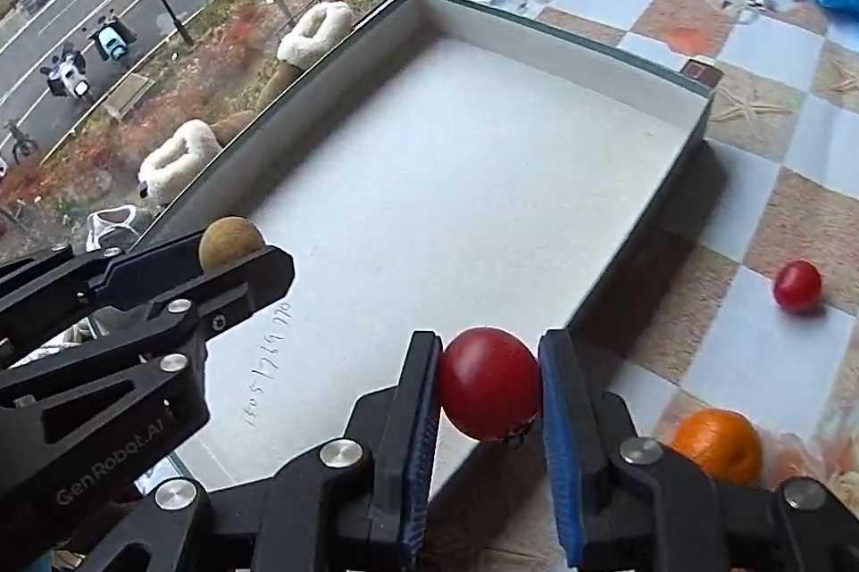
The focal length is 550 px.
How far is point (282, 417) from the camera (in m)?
0.22
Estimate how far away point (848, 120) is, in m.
0.26
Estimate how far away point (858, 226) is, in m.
0.23
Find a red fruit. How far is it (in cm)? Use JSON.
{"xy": [487, 368], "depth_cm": 10.4}
